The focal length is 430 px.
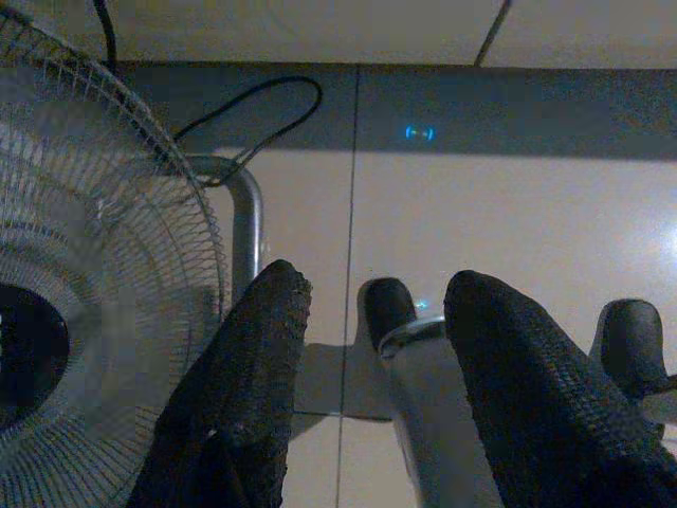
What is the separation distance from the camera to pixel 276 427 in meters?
0.07

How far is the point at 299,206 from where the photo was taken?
617 mm

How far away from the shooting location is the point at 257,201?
60.3cm

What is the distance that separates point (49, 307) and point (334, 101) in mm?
459

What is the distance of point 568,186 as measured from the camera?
59.8 cm

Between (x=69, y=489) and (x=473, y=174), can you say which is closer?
(x=69, y=489)

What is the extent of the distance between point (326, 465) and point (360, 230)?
347 millimetres

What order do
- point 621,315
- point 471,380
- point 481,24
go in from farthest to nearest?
point 621,315 > point 481,24 > point 471,380

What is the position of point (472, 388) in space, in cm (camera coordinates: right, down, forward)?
(2.8, 2.8, 8.8)

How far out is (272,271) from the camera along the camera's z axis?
0.09 m

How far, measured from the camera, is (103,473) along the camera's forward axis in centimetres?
28.1

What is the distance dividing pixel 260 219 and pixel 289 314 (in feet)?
1.74

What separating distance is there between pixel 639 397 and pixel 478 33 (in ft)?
1.69

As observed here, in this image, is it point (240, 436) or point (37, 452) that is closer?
point (240, 436)

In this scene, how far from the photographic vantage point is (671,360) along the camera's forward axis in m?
0.57

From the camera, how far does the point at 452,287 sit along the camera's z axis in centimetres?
10.1

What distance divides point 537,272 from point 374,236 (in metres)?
0.23

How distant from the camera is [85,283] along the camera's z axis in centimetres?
32.5

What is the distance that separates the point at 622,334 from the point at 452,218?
0.28m

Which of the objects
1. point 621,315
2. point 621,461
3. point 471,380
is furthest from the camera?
point 621,315

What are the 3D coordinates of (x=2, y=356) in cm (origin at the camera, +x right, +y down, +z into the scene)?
(-21.1, 6.4, 26.7)

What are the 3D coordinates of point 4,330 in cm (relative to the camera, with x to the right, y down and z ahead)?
(-21.2, 4.8, 26.9)

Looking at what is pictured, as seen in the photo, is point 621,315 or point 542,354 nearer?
point 542,354
